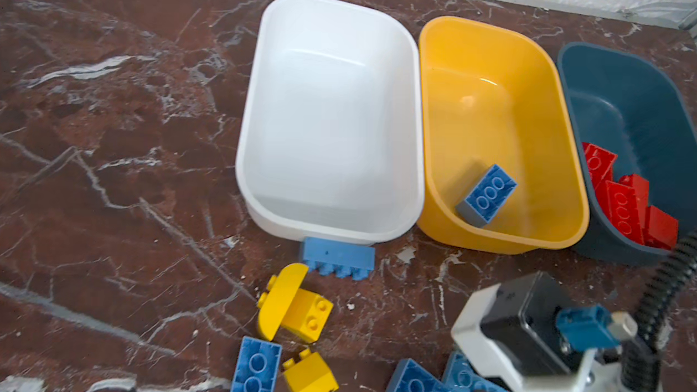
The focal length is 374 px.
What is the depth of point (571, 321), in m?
0.15
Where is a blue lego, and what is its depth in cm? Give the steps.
Pixel: (338, 257)
Edge pixels: (301, 253), (374, 265)
Size in pixels = √((374 - 301)² + (265 - 253)²) = 74 px
True size ≈ 6.6 cm
Depth = focal length · true size / size in pixels = 374 · 6.6 / 74 = 33.4 cm
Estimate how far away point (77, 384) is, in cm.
28.3
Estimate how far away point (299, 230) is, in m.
0.30
